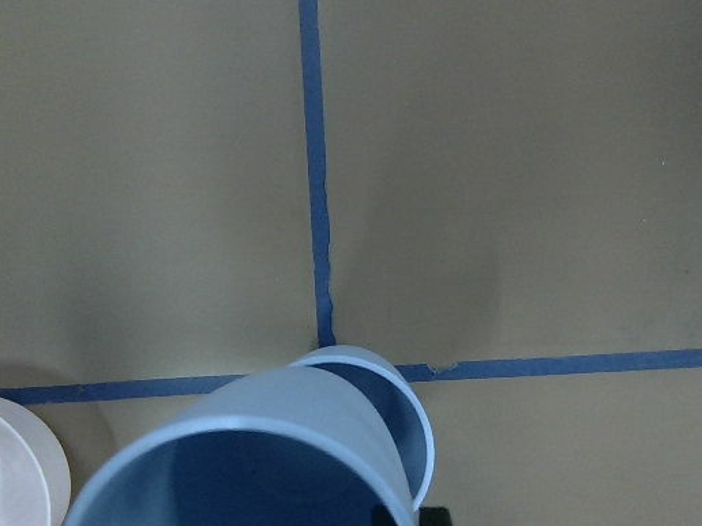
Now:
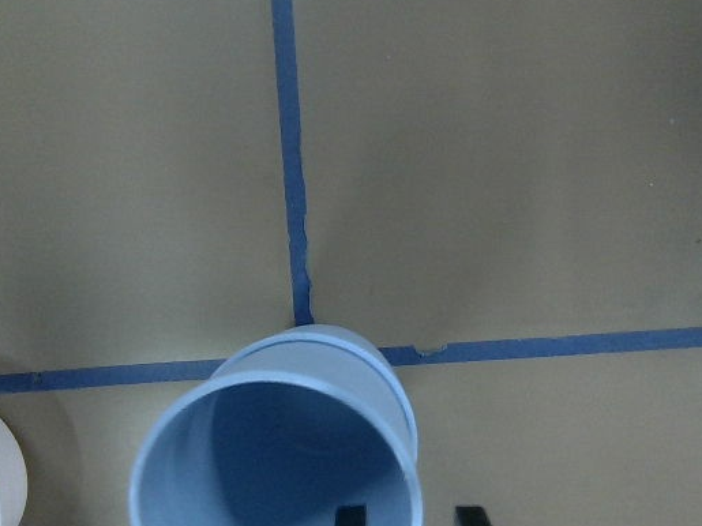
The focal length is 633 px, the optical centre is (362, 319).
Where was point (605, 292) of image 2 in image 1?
[602, 316]
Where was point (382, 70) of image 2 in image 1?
[401, 115]
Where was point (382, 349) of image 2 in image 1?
[398, 367]
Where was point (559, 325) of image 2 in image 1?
[560, 346]
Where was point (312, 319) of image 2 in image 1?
[334, 339]
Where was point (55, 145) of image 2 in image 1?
[104, 178]
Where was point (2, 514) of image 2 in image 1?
[50, 511]
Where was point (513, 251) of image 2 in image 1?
[518, 279]
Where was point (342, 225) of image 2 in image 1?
[363, 254]
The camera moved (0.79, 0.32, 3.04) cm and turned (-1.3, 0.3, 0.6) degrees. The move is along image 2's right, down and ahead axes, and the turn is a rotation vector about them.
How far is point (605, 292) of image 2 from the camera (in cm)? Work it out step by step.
Match in image 1: (602, 316)
Lens distortion: small
Corrected for the turn = (602, 316) rotated by (1.3, -0.3, -0.6) degrees = (598, 299)
Shift in x = 598 − 605 = -7 px, too small to triangulate
Estimated depth ≈ 31.0 cm
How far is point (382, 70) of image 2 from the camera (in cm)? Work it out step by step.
Match in image 1: (401, 115)
Lens distortion: small
Corrected for the turn = (401, 115) rotated by (1.3, -0.3, -0.6) degrees = (396, 99)
Shift in y = 99 − 70 = 29 px
Pixels from centre = 99 − 319 = -220 px
Depth = (focal length × move down − pixels from centre × move ahead) / shift = (633 × 0.32 − (-220) × 3.04) / 29 = (202.56 − (-668.8)) / 29 = 871.36 / 29 = 30.0 cm
